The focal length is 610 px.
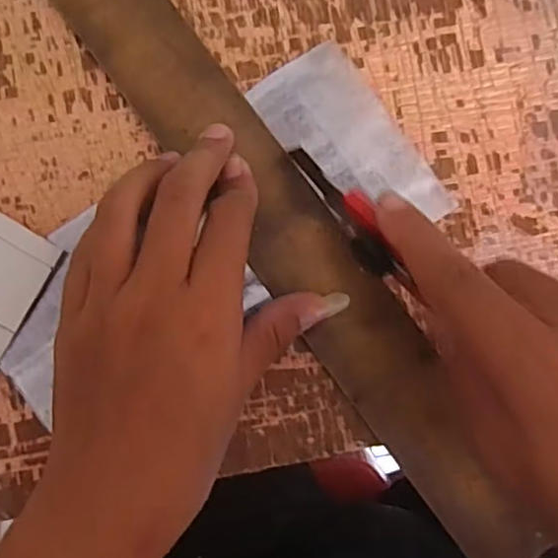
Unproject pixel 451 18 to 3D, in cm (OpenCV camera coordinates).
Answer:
(8.7, -13.3, 31.9)

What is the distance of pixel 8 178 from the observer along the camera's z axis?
29.0 cm

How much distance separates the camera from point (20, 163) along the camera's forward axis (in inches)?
11.44

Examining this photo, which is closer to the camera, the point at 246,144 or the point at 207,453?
the point at 207,453

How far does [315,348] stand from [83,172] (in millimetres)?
143

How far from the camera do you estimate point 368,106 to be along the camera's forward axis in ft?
1.013

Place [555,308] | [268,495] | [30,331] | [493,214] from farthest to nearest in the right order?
1. [268,495]
2. [493,214]
3. [30,331]
4. [555,308]

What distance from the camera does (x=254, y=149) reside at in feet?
0.978

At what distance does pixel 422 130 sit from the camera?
0.314m

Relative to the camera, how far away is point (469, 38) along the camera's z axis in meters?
0.319

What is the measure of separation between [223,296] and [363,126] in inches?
4.89

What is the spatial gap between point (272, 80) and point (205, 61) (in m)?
0.035

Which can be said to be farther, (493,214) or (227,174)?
(493,214)

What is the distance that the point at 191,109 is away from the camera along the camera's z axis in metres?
0.295

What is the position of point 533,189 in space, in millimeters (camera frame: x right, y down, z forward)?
(126, -45, 319)

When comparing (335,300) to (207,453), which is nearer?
(207,453)

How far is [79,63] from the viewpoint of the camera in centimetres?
29.7

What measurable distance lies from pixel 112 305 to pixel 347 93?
15.8cm

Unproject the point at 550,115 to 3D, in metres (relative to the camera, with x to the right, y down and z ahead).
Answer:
(0.135, -0.082, 0.322)

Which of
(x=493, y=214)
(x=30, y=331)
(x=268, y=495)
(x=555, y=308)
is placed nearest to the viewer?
(x=555, y=308)

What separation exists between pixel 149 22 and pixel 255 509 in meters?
0.337

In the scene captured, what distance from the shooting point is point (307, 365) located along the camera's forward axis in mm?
303

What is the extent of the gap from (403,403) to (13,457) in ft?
0.613
